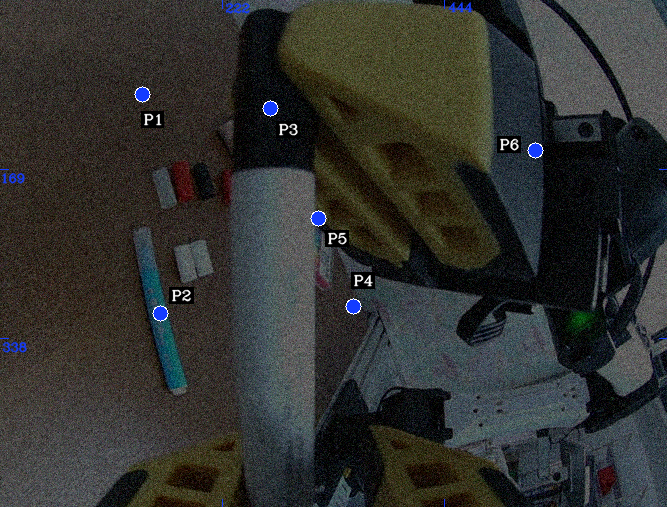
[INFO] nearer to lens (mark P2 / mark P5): Mark P5.
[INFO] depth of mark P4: 59.4cm.
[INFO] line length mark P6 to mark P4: 54.4cm.
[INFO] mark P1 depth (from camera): 29.8cm.
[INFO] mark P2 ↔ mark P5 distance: 19.6cm.
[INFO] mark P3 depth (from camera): 5.1cm.
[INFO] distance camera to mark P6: 5.8cm.
